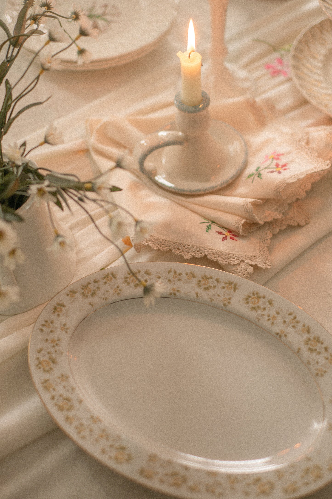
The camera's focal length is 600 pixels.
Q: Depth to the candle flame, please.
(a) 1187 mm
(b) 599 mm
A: b
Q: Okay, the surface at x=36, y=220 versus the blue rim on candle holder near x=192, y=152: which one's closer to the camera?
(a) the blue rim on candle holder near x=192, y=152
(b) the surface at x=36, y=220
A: b
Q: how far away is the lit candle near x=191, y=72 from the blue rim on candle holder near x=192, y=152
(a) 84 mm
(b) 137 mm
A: a
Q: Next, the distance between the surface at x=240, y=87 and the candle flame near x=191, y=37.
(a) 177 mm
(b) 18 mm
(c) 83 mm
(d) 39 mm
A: a
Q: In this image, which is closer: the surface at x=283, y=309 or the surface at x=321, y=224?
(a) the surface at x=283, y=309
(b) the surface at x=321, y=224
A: a
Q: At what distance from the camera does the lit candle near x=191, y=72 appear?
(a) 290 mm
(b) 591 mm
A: b
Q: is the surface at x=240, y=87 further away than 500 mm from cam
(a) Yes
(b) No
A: a
